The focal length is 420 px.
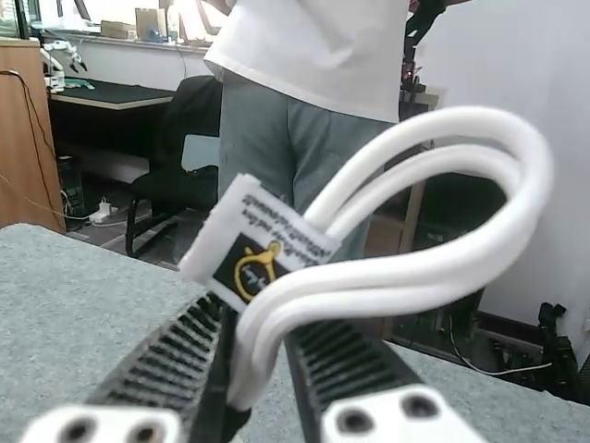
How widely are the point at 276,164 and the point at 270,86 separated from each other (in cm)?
15.2

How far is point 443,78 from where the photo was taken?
1.495 m

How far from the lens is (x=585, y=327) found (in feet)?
4.383

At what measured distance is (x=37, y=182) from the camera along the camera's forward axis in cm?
180.1

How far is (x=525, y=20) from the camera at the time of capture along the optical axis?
4.457ft

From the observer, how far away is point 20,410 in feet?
1.221

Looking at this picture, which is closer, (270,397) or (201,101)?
(270,397)

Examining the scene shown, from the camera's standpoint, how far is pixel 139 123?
2.152 meters

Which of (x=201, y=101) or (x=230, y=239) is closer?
(x=230, y=239)

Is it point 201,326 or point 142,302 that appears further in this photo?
point 142,302

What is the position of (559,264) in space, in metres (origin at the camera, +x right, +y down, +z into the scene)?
(0.907, 0.149, 1.459)

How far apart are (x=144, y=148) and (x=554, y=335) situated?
198.8 cm

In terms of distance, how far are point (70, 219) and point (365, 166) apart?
7.453 ft

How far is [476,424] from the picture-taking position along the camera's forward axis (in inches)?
16.87

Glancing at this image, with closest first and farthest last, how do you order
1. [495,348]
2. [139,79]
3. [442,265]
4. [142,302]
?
1. [442,265]
2. [142,302]
3. [495,348]
4. [139,79]

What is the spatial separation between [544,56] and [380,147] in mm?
1571

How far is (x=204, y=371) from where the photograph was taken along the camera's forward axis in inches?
3.58

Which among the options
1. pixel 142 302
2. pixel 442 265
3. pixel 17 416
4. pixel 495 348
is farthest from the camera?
pixel 495 348

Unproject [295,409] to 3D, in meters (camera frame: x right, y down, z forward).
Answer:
(0.000, 0.184, 0.415)

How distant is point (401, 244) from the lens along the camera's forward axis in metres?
1.238

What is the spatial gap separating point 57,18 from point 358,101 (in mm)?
2301

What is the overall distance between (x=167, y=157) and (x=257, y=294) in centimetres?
185.3

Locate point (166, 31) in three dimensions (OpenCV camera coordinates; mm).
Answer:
(-643, -952, 2093)
